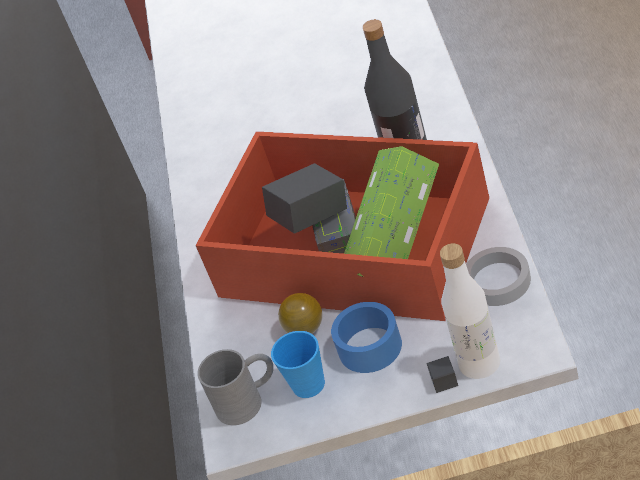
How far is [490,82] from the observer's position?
3.861 metres

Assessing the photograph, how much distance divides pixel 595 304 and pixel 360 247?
1.307 m

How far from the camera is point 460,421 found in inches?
120.65

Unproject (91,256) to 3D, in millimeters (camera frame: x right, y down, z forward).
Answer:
(-490, 35, 2947)

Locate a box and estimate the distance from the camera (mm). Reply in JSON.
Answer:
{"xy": [304, 198], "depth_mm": 2069}

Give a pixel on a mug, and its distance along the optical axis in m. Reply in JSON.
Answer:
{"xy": [232, 385], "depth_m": 1.933}

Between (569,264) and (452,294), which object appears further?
(569,264)

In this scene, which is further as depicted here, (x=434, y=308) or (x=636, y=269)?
(x=636, y=269)

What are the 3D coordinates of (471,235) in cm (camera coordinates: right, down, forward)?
(23.4, -0.7, 211.7)

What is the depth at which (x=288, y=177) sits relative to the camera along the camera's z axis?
2.127 metres

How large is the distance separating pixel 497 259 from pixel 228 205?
431 millimetres

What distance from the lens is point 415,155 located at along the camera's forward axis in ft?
6.761

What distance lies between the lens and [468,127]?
2322 millimetres

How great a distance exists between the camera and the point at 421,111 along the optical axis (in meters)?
2.381

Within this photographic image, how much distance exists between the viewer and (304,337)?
6.495 feet

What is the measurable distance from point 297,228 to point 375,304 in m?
0.172

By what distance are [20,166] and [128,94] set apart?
67.02 inches

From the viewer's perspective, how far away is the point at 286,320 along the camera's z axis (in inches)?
80.31

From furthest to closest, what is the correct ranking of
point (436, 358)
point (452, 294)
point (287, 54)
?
point (287, 54), point (436, 358), point (452, 294)
